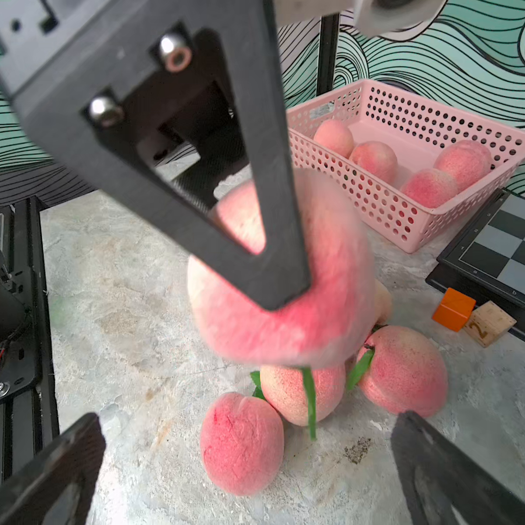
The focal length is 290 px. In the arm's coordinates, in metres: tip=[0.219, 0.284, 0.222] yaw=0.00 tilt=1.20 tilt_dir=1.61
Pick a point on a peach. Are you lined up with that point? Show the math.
Peach: pixel (241, 434)
Where the gripper would land if lowered straight down: (268, 502)
Gap right in the picture ≈ -0.016 m
Gap up in the picture ≈ 0.032 m
Picture right, in the arm's axes = (cos(yaw), sin(yaw)) = (cos(0.00), sin(0.00)) = (1.000, 0.000)
Picture up, in the arm's axes = (-sin(yaw), cos(yaw)) = (0.000, 1.000)
Move = gap right × picture right + gap up × picture up = -0.016 × (1.000, 0.000) + 0.032 × (0.000, 1.000) = (-0.016, 0.032) m
New position = tip + move = (0.219, 0.284) + (-0.016, 0.032) = (0.203, 0.316) m
Length of the move = √((-0.016)² + 0.032²) = 0.036 m
Lined up (within 0.02 m)? 0.036 ≥ 0.02, so no
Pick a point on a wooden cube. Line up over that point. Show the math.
Wooden cube: pixel (489, 323)
Where the gripper would land if lowered straight down: (268, 502)
Gap right in the picture ≈ 0.240 m
Gap up in the picture ≈ 0.138 m
Picture right, in the arm's axes = (cos(yaw), sin(yaw)) = (cos(0.00), sin(0.00)) = (1.000, 0.000)
Picture up, in the arm's axes = (-sin(yaw), cos(yaw)) = (0.000, 1.000)
Move = gap right × picture right + gap up × picture up = 0.240 × (1.000, 0.000) + 0.138 × (0.000, 1.000) = (0.240, 0.138) m
New position = tip + move = (0.219, 0.284) + (0.240, 0.138) = (0.459, 0.422) m
Length of the move = √(0.240² + 0.138²) = 0.277 m
Already lined up (within 0.02 m)? 0.277 ≥ 0.02, so no
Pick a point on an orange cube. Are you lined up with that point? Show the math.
Orange cube: pixel (454, 309)
Where the gripper would land if lowered straight down: (268, 502)
Gap right in the picture ≈ 0.213 m
Gap up in the picture ≈ 0.157 m
Picture right, in the arm's axes = (cos(yaw), sin(yaw)) = (cos(0.00), sin(0.00)) = (1.000, 0.000)
Picture up, in the arm's axes = (-sin(yaw), cos(yaw)) = (0.000, 1.000)
Move = gap right × picture right + gap up × picture up = 0.213 × (1.000, 0.000) + 0.157 × (0.000, 1.000) = (0.213, 0.157) m
New position = tip + move = (0.219, 0.284) + (0.213, 0.157) = (0.432, 0.441) m
Length of the move = √(0.213² + 0.157²) = 0.265 m
Lined up (within 0.02 m)? 0.265 ≥ 0.02, so no
